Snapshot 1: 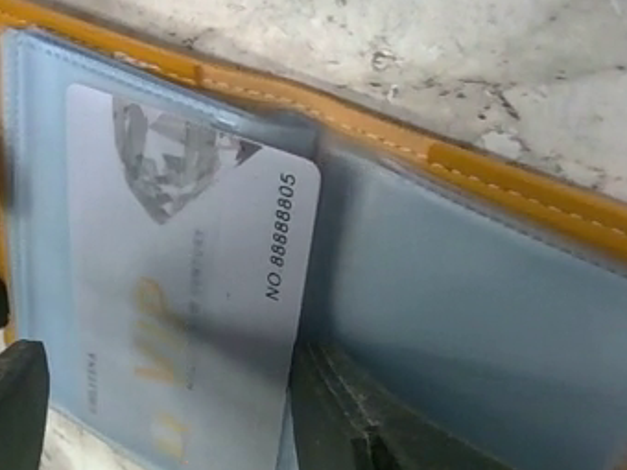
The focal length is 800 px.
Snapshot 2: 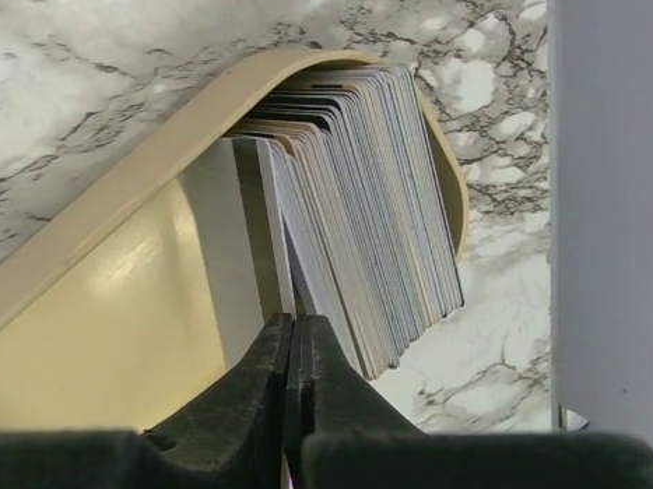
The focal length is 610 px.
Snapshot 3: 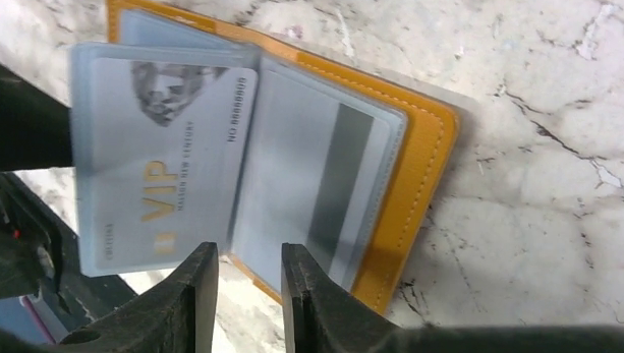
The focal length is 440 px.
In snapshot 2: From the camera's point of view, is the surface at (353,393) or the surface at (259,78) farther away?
surface at (259,78)
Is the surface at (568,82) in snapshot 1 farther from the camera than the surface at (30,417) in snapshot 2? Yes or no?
No.
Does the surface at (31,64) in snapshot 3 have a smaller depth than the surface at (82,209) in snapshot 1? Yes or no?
No.
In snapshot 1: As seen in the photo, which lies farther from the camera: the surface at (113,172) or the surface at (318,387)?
surface at (113,172)
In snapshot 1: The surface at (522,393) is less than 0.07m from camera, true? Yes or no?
No.
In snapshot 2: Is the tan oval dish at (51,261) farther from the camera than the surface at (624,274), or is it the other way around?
surface at (624,274)
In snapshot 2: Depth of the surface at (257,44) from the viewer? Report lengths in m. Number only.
0.20
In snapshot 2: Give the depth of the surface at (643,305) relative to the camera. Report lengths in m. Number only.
0.33
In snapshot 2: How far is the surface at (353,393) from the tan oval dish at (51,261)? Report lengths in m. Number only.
0.10
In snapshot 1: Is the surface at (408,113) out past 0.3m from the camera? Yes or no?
No.
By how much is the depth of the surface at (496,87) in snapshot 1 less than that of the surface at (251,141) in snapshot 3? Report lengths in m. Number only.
0.05
